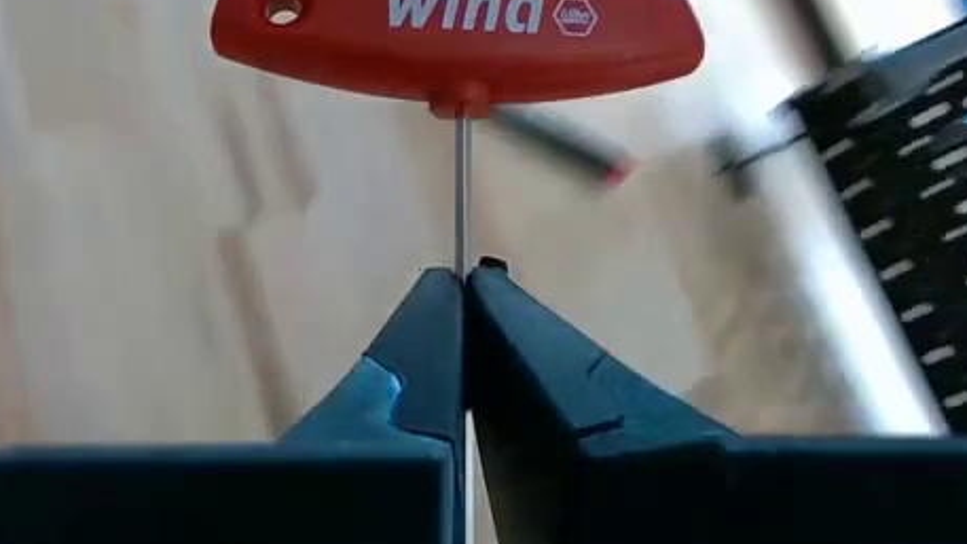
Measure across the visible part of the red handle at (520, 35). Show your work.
Physical size ~ 7.6 cm
Opposite edges: (214, 17), (700, 47)
Size in pixels = sqrt((700 - 214)**2 + (47 - 17)**2) = 487 px
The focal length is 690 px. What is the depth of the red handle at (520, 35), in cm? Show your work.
Distance = focal length * physical size / size in pixels = 690 * 7.6 / 487 = 10.8 cm
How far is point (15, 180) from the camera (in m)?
0.20
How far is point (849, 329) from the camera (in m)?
0.41
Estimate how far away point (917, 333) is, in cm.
38.4
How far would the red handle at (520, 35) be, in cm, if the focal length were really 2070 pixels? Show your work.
Distance = focal length * physical size / size in pixels = 2070 * 7.6 / 487 = 32.3 cm
